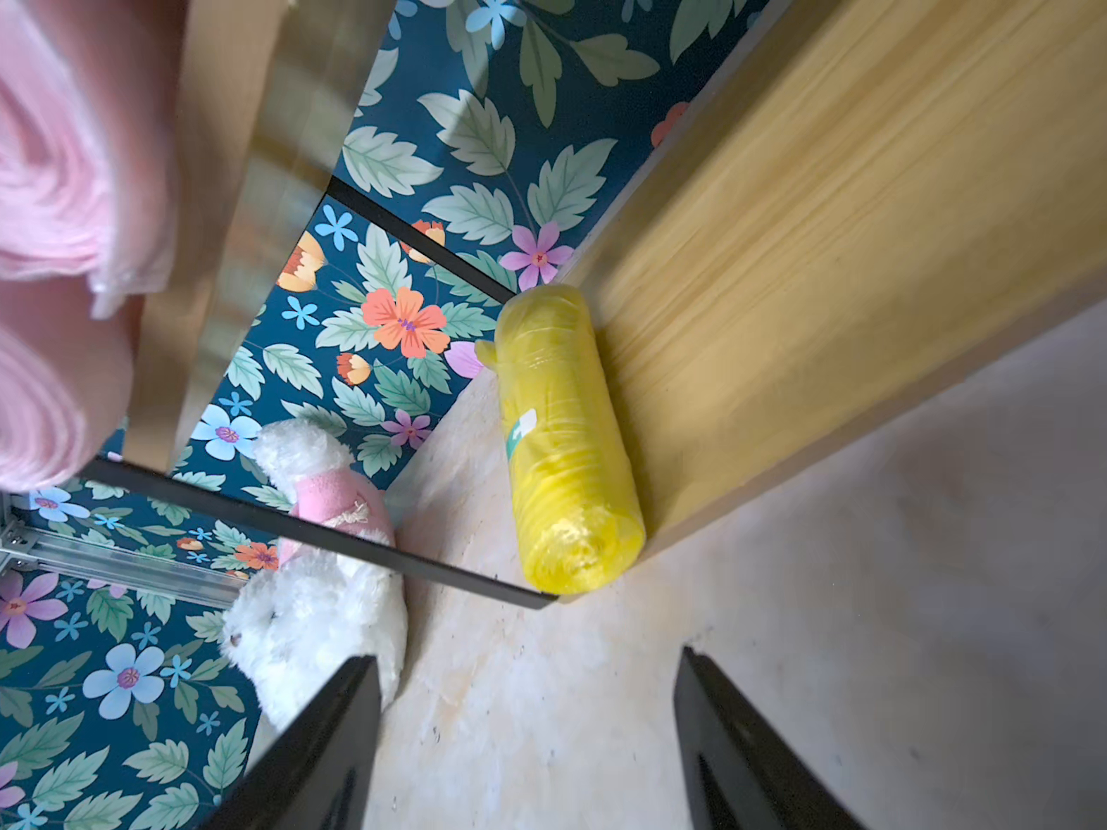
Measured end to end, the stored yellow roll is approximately 13.9 centimetres.
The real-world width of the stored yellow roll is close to 4.6 centimetres.
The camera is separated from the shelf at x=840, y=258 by 15.6 centimetres.
